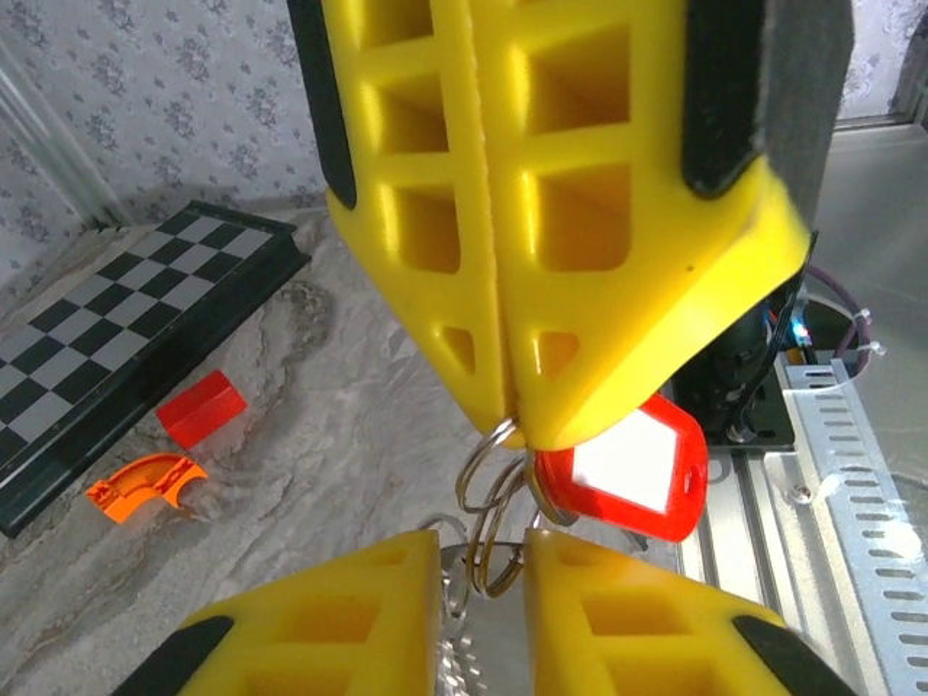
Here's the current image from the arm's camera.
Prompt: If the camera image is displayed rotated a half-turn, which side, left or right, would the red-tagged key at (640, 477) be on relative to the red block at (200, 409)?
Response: Left.

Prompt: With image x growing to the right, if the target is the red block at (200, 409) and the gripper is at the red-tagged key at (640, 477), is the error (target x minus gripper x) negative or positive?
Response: Negative.

